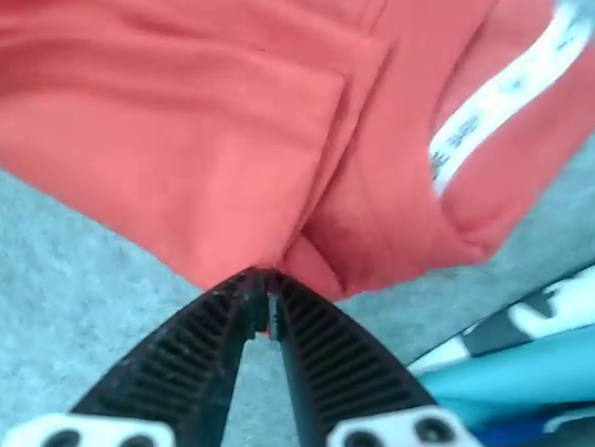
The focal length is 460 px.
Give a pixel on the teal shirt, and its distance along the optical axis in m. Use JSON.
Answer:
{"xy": [539, 378], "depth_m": 0.143}

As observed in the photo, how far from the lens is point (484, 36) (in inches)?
4.44

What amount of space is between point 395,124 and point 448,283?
2.48 inches

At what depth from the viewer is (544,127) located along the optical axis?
0.387 feet

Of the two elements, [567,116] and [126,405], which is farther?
[567,116]

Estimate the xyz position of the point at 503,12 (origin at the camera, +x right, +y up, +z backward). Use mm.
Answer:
(48, 50, -109)

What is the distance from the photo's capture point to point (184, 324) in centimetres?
10.5

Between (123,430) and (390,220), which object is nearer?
(123,430)

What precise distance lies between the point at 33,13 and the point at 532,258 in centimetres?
16.5

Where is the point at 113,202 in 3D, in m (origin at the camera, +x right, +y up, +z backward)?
(-0.058, 0.007, -0.144)

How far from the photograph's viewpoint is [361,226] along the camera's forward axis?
14.0 cm

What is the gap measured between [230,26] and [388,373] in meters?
0.094

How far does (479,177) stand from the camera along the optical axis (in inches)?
4.95

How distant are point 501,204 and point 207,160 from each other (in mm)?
85

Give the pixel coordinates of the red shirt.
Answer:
(226, 137)

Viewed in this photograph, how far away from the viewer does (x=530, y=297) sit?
0.505 feet

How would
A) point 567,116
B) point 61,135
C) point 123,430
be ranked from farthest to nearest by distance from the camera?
point 61,135, point 567,116, point 123,430

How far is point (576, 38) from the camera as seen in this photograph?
0.105 meters

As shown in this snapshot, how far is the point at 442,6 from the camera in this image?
4.42 inches
